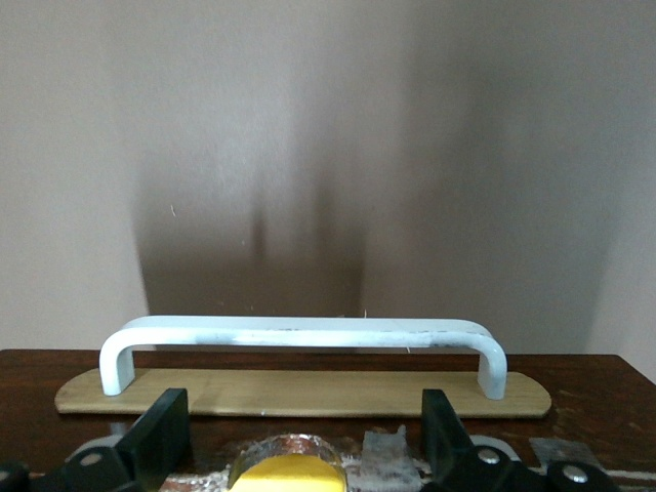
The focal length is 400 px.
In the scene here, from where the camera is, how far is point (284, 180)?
0.282m

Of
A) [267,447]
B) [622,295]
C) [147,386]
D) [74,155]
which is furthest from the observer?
[622,295]

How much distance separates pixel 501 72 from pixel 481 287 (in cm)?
15.3

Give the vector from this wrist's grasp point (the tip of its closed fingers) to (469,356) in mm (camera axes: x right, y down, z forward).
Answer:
(84, -6, 46)

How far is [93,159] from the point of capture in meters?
0.280

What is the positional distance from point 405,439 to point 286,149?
200 millimetres

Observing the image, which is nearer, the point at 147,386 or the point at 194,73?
the point at 147,386

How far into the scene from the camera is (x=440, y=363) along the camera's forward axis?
200 mm

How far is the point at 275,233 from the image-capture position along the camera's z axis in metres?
0.295

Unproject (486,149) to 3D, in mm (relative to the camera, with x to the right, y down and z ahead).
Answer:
(107, -70, 272)

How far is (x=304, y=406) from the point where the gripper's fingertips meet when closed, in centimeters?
0.9

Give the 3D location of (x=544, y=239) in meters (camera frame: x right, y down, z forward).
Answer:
(0.158, -0.008, 0.292)

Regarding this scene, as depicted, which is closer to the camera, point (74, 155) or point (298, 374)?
point (298, 374)

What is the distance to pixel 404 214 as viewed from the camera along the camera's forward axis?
11.36 inches

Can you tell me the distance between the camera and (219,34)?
9.95 inches

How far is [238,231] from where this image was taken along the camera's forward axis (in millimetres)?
295

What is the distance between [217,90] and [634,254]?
323mm

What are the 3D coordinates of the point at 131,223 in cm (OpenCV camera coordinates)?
(-14.9, -2.0, 29.5)

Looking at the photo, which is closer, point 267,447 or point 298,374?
point 267,447

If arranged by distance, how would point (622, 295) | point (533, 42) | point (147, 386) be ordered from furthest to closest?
point (622, 295) → point (533, 42) → point (147, 386)

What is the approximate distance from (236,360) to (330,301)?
127mm

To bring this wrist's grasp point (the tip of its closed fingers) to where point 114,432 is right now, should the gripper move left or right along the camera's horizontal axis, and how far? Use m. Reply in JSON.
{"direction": "left", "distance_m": 0.073}

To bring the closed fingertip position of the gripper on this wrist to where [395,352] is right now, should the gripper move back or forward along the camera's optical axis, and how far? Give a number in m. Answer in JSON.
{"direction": "forward", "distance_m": 0.047}

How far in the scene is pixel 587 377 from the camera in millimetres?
190

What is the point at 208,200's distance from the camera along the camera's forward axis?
0.945 feet

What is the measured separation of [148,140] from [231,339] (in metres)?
0.190

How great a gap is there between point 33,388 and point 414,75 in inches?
10.65
